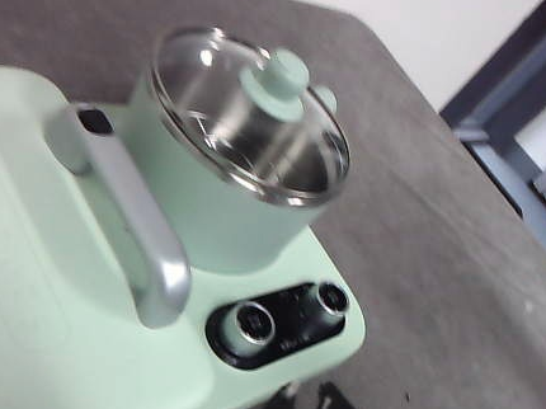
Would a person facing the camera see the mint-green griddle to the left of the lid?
No
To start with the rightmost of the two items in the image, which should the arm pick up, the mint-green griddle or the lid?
The lid
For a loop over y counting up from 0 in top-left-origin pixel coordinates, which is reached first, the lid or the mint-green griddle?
The lid
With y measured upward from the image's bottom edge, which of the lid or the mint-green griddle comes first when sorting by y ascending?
The mint-green griddle
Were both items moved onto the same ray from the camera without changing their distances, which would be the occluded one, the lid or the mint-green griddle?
The lid
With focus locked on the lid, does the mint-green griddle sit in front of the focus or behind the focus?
In front of the focus
